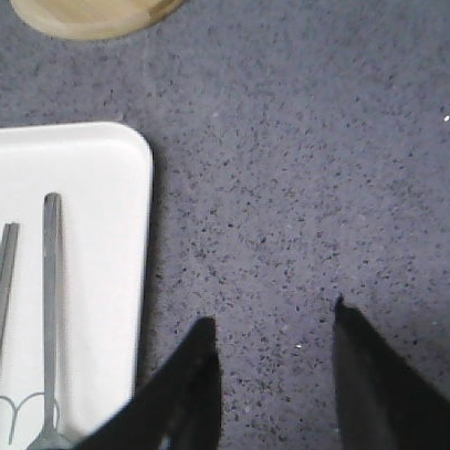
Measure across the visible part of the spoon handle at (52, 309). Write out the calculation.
True span ≈ 13.3 cm
Opposite edges: (52, 192), (52, 429)
Apparent span = 429 - 192 = 237 px
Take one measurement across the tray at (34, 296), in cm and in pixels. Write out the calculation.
True span ≈ 17.8 cm
Opposite edges: (34, 127), (34, 437)
Apparent span = 437 - 127 = 310 px
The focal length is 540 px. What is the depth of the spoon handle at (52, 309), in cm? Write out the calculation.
Depth = focal length · true span / apparent span = 540 · 13.3 / 237 = 30.3 cm
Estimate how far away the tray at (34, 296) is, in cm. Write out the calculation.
Depth = focal length · true span / apparent span = 540 · 17.8 / 310 = 31.0 cm
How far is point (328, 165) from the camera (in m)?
0.33
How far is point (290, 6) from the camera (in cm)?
38.8
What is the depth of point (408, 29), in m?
0.37
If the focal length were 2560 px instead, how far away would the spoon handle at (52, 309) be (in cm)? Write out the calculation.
Depth = focal length · true span / apparent span = 2560 · 13.3 / 237 = 143.7 cm
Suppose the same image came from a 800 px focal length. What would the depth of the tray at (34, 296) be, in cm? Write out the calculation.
Depth = focal length · true span / apparent span = 800 · 17.8 / 310 = 45.9 cm
